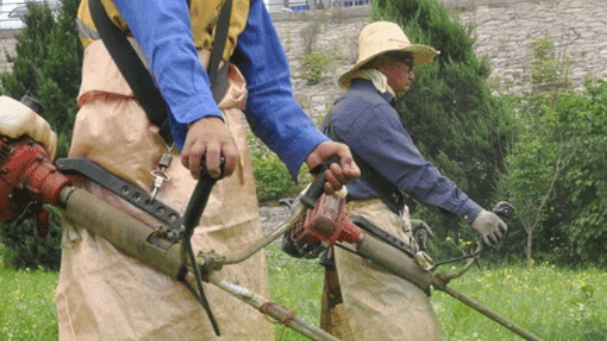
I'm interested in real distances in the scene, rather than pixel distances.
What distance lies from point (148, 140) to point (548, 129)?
513 inches

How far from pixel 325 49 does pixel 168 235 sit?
75.4 ft

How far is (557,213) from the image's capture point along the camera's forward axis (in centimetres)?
1594

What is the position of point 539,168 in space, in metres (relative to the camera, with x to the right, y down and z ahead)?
(2.77, -0.02, 15.43)

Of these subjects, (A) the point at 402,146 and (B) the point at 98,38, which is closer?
(B) the point at 98,38

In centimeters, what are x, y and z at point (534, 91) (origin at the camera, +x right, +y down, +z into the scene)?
(398, -136, 2257)

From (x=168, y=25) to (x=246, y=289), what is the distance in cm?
68

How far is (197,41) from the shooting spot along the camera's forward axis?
3.50 metres

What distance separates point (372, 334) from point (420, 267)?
33 centimetres

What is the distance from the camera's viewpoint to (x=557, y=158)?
15357 mm

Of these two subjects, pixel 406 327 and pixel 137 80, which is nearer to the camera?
pixel 137 80

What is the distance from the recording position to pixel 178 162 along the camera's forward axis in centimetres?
339

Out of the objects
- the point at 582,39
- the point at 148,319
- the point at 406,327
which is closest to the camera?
the point at 148,319

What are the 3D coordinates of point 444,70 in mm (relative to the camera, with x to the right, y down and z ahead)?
(1631, -1163, 15318)

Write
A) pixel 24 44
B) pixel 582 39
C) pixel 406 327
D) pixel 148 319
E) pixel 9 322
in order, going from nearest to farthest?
pixel 148 319
pixel 406 327
pixel 9 322
pixel 24 44
pixel 582 39

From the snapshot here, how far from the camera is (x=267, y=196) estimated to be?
21.3 metres

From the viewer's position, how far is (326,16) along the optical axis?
1084 inches

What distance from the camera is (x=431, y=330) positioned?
543cm

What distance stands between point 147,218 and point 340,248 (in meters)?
2.16

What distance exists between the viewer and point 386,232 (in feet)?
17.7

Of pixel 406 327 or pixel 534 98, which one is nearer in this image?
pixel 406 327

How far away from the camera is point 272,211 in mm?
21808

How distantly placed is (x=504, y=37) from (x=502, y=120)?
9515 millimetres
